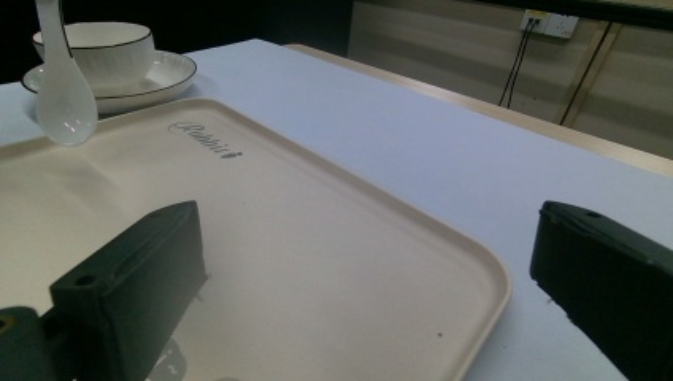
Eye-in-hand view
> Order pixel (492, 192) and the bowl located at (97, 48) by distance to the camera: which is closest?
Pixel (492, 192).
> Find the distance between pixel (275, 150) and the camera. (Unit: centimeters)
33.2 centimeters.
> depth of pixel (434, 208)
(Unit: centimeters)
27.7 centimeters.
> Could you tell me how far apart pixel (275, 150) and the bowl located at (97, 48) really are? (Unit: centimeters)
20.9 centimeters.
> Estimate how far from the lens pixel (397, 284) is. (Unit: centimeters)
21.2 centimeters.
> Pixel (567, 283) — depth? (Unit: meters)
0.074 meters.
